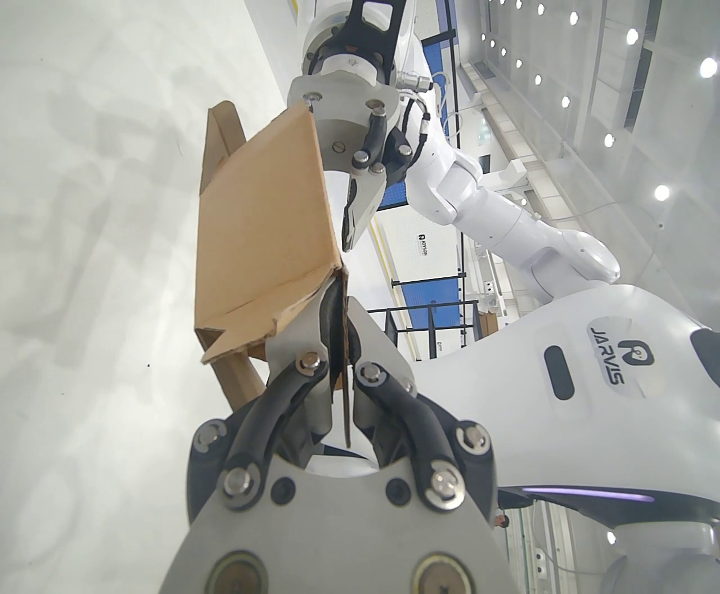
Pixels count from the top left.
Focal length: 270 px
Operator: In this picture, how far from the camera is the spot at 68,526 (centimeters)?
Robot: 17.0
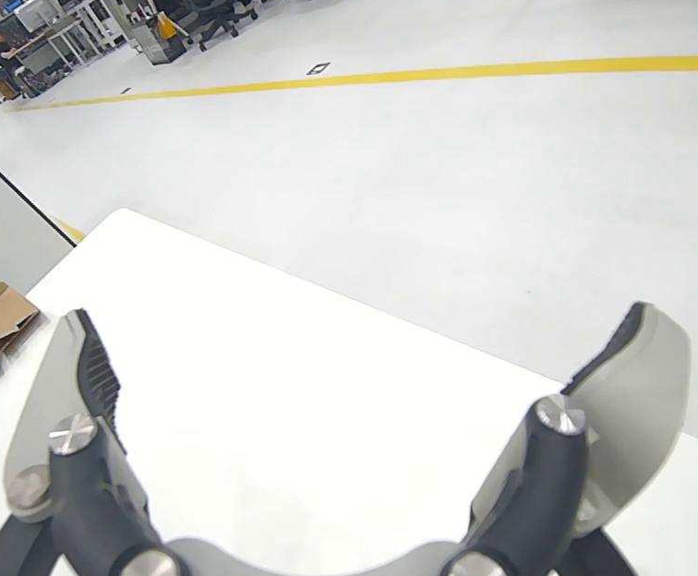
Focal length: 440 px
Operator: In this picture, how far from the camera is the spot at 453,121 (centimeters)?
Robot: 163.1
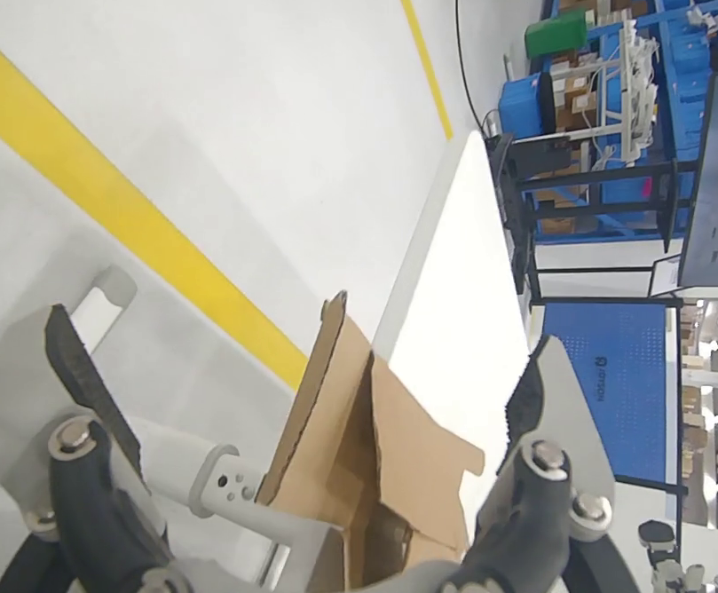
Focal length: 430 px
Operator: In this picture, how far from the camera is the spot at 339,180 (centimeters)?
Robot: 130.1
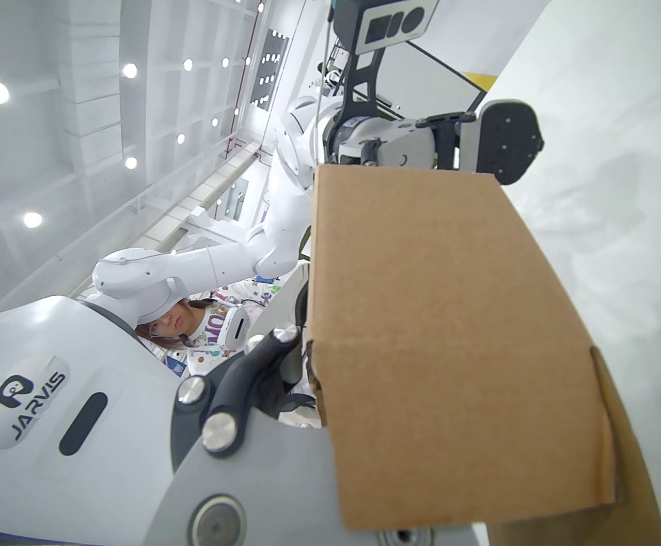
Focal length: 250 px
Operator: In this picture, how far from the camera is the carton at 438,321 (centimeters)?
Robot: 6.5
